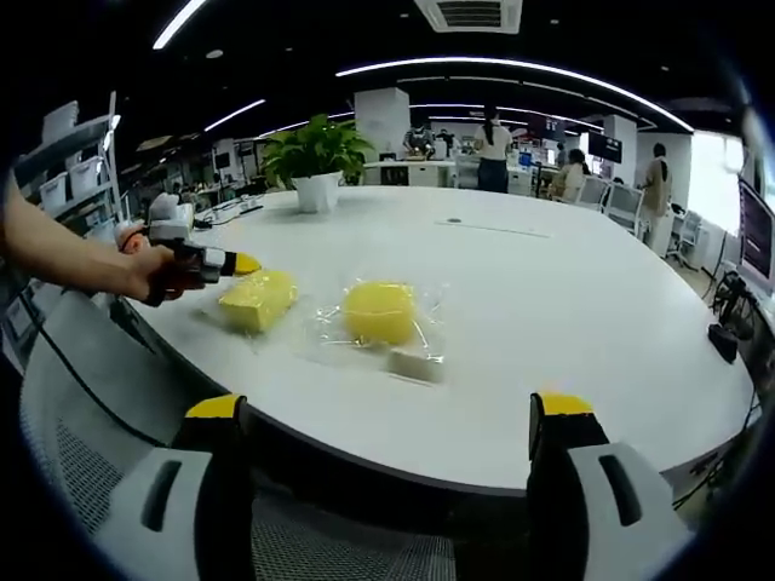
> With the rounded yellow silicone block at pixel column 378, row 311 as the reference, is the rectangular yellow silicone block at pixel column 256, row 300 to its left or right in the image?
Left.
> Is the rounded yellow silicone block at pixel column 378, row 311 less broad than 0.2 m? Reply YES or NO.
YES.
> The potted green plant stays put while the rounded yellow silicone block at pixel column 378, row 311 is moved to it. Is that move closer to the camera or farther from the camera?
Farther.
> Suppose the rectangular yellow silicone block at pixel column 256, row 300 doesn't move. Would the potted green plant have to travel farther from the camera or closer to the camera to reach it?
Closer.
